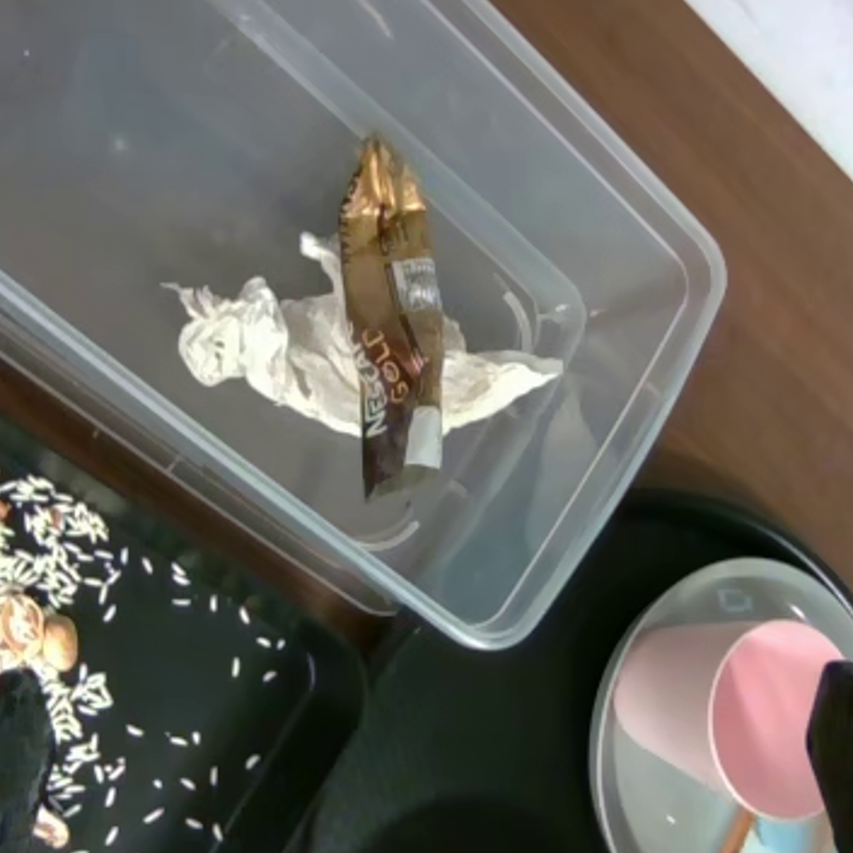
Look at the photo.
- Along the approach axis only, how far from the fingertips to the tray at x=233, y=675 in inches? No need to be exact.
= 7
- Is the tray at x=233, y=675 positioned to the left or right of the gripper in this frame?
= left
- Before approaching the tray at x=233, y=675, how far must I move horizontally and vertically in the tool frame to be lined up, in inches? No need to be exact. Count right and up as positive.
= (-3, -6)
